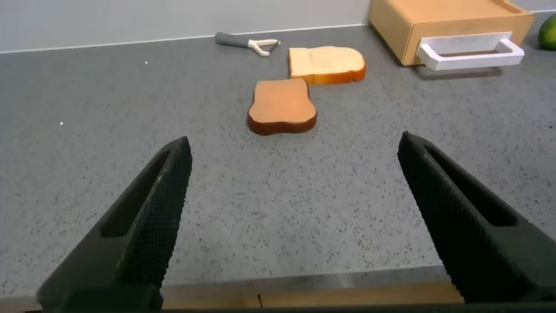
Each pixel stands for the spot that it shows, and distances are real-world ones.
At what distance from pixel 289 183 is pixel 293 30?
445 millimetres

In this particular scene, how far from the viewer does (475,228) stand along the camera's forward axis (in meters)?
0.07

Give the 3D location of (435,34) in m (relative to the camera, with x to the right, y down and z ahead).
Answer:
(0.267, -0.199, 0.456)

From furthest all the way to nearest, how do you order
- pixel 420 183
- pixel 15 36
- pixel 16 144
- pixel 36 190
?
pixel 15 36, pixel 16 144, pixel 36 190, pixel 420 183

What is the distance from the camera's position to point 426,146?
10.6cm

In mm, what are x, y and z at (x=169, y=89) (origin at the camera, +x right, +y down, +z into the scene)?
(-180, -115, 492)

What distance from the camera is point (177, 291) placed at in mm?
258

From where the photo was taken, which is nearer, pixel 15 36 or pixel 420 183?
pixel 420 183

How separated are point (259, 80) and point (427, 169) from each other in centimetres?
42.9

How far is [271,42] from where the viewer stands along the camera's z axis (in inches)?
23.16

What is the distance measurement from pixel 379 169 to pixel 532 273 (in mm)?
286

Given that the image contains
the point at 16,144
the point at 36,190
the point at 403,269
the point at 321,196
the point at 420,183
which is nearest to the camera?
the point at 420,183

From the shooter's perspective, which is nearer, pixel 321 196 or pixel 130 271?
pixel 130 271

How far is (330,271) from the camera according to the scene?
256 millimetres

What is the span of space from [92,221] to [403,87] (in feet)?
1.57

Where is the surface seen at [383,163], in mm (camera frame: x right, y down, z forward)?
(136, 10, 344)

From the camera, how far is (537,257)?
2.54 inches

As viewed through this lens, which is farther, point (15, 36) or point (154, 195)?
point (15, 36)

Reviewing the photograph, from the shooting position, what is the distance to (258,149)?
373 millimetres

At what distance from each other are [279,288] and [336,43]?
1.644 feet

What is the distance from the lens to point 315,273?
0.839 feet

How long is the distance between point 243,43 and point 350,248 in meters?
0.47

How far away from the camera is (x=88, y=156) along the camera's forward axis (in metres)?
0.38
